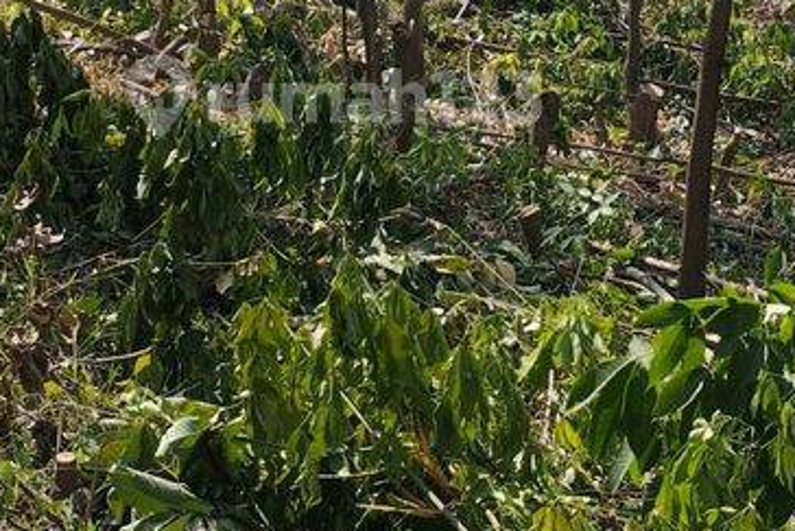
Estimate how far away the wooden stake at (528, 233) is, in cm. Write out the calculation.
Edges: (530, 204), (530, 254)
True size ≈ 14.3 cm
Size in the image = 254 - 204 = 50 px
Focal length ≈ 1280 px
Distance = focal length × true size / size in the image = 1280 × 14.3 / 50 = 366.1 cm
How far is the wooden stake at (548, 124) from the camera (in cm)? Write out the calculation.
Edges: (544, 90), (546, 157)
True size ≈ 22.2 cm
Size in the image = √((546 - 544)² + (157 - 90)²) = 67 px
Distance = focal length × true size / size in the image = 1280 × 22.2 / 67 = 424.1 cm
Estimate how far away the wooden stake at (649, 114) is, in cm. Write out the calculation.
Edges: (649, 82), (640, 145)
True size ≈ 25.0 cm
Size in the image = √((649 - 640)² + (145 - 82)²) = 64 px
Distance = focal length × true size / size in the image = 1280 × 25.0 / 64 = 500.0 cm
